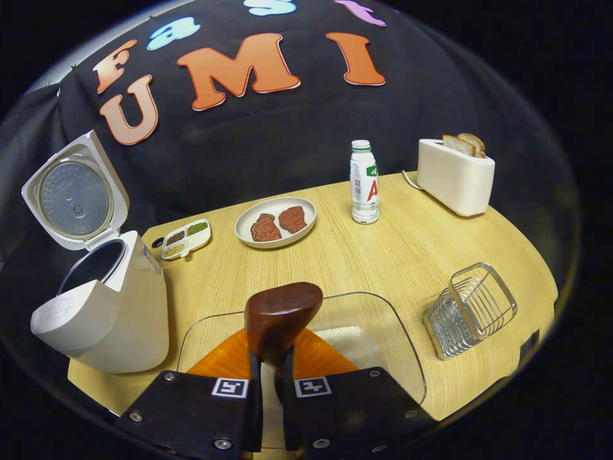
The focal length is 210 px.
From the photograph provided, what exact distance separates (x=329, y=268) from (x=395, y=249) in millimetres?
135

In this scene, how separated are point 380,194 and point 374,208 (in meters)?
0.169

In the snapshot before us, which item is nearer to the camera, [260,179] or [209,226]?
[209,226]

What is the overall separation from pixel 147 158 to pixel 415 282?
89.3cm

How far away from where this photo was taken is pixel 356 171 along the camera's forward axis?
384 mm

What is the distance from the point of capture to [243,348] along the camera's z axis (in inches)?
3.72

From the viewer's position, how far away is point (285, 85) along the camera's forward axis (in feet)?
1.629

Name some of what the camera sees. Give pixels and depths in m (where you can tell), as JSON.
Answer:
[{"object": "dark wooden spoon", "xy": [280, 313], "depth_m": 0.074}, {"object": "white rice cooker", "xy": [108, 300], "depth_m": 0.131}, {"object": "clear glass rice dish", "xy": [370, 332]}]

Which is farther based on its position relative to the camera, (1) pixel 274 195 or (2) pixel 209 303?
(1) pixel 274 195

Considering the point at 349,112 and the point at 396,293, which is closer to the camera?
the point at 396,293

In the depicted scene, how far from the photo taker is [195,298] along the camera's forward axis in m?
0.335

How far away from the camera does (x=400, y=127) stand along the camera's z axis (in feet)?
2.023

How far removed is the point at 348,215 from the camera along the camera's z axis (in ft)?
1.628

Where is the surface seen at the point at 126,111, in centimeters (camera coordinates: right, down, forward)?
(-60.9, -50.5, 38.9)

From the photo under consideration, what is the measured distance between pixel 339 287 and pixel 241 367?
25.6cm

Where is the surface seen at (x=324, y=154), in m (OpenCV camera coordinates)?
(0.070, -0.297, 0.670)

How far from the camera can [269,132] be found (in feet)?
1.956

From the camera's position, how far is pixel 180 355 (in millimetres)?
218
